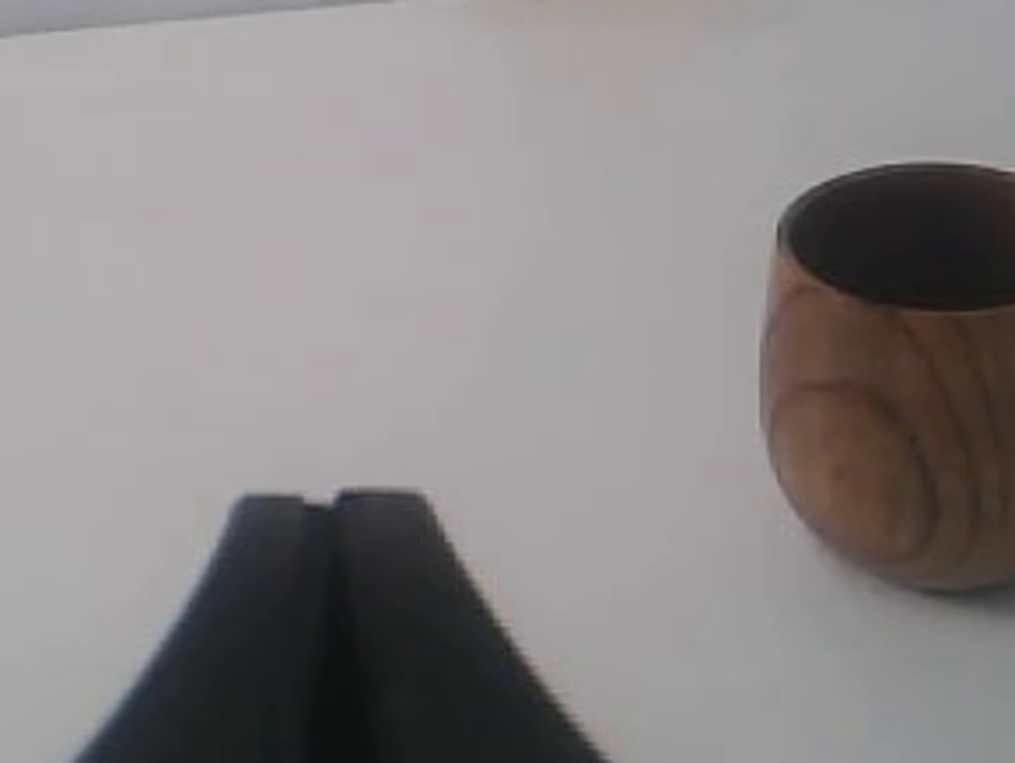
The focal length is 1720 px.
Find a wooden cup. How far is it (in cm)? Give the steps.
Position in the image: (936, 376)
Opposite edges: (939, 166), (939, 593)
Apparent size = 593 - 166 = 427 px
Real size ≈ 9.5 cm
Depth = focal length × real size / apparent size = 1720 × 9.5 / 427 = 38.3 cm
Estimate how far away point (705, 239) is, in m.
0.522
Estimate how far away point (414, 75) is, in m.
0.653
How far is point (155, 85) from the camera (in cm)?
67.7
